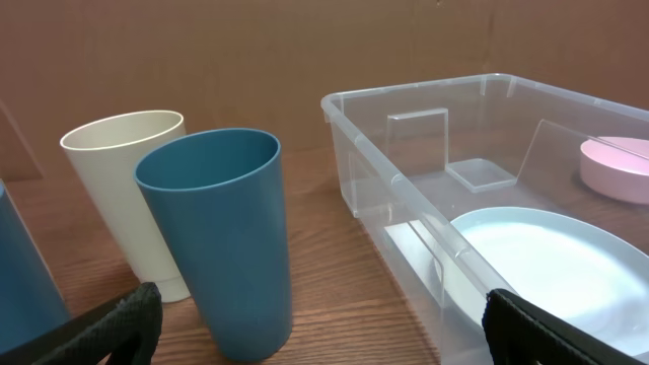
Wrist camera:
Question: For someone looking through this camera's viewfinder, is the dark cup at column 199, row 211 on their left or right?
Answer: left

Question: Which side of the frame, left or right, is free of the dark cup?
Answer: right

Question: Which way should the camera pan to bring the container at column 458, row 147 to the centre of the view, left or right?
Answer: right

